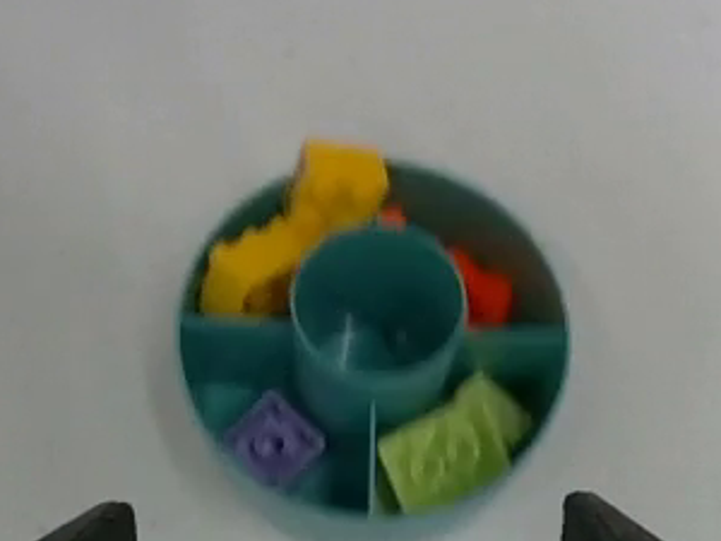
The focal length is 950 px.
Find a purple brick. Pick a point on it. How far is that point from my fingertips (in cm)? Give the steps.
Where the fingertips would meet: pixel (348, 519), depth ≈ 14.9 cm
Purple brick: pixel (272, 438), depth ≈ 38.3 cm
Ahead = object depth - fingertip depth = 38.3 - 14.9 = 23.4 cm
Right of the fingertips ≈ -3.9 cm
Down from the fingertips ≈ -0.2 cm
Distance = √(ahead² + right² + down²) = √(23.4² + (-3.9)² + (-0.2)²) = 23.7 cm
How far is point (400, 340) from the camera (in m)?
0.42
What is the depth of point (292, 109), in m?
0.50
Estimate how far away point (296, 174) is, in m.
0.37
